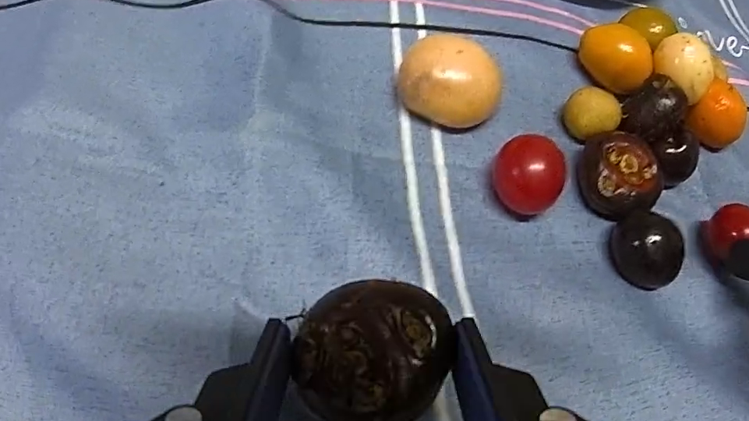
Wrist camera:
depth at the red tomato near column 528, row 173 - 17.5 cm.
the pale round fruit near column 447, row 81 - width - 4.5 cm.
